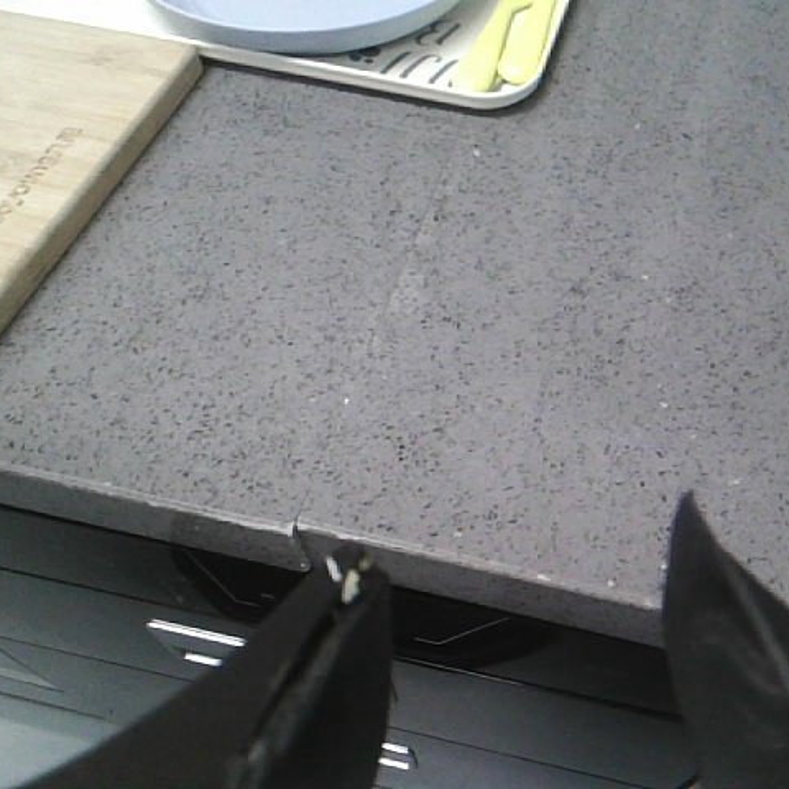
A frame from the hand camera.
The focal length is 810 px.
The in-plane displacement between the gripper axis and the cutting board at x=78, y=94 amounts to 232 millimetres left and 58 millimetres up.
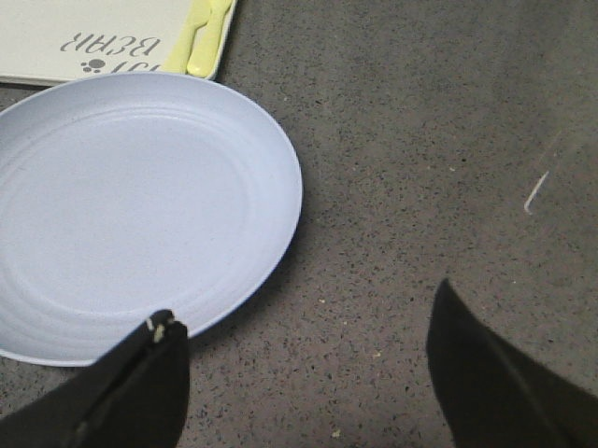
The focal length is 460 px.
The in-plane displacement between the gripper axis and the yellow utensil at x=204, y=55 amounts to 85 millimetres left and 58 millimetres up.
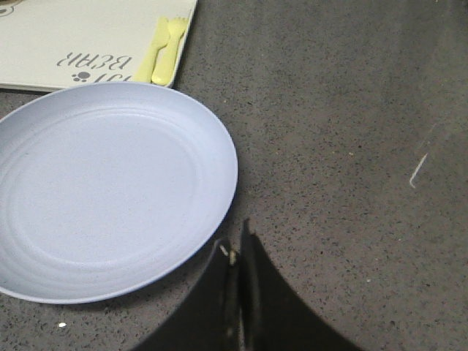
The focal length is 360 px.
The in-plane displacement between the gripper axis and the yellow utensil at x=161, y=77 amounts to 84 millimetres left and 23 millimetres up.
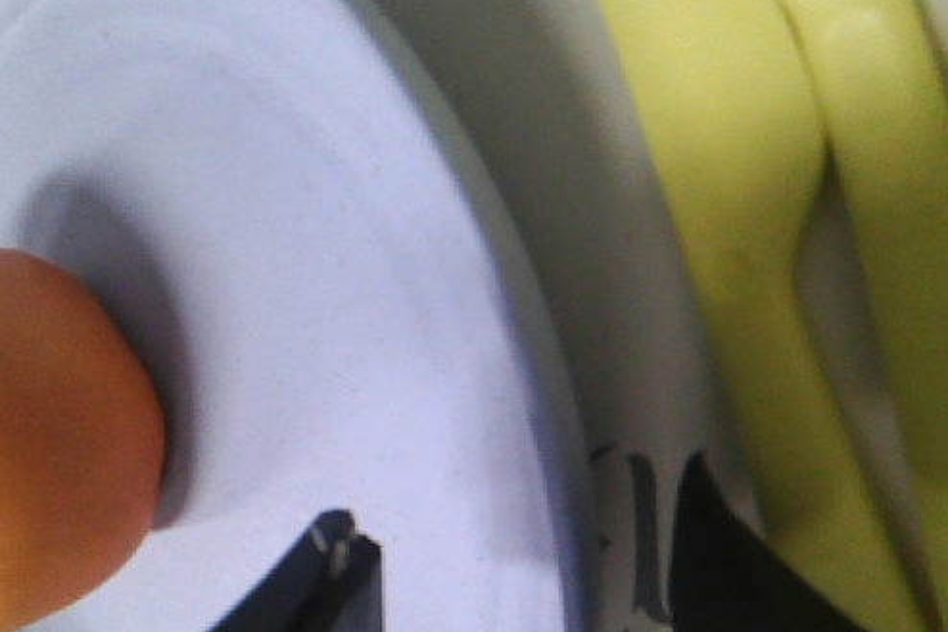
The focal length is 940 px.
The in-plane displacement between the gripper axis and the orange amounts to 79 millimetres left and 3 millimetres up.
